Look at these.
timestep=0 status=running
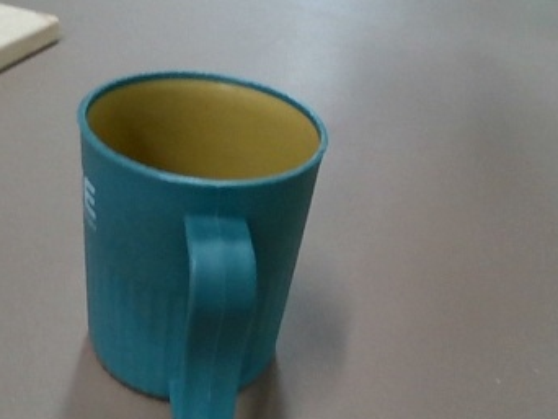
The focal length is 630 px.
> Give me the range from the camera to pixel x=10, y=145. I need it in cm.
35.5 centimetres
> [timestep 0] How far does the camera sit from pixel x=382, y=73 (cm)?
56.4 centimetres
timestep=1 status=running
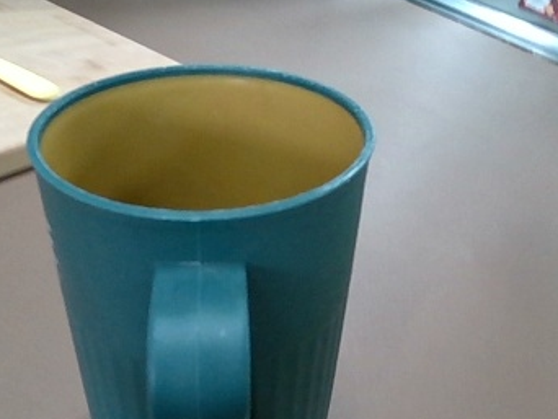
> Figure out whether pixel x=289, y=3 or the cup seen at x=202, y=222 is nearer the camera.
the cup seen at x=202, y=222
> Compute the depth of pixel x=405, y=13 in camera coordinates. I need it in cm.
125.9 centimetres
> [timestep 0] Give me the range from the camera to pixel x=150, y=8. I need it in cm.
62.0 centimetres
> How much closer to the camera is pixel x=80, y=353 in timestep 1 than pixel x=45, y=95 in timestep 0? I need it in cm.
26.7 centimetres
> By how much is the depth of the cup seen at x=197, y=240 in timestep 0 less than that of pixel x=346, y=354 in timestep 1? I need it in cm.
11.6 centimetres
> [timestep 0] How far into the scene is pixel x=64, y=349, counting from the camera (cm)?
23.6 centimetres
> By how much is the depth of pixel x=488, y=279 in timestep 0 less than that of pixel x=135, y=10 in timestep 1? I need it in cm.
35.3 centimetres
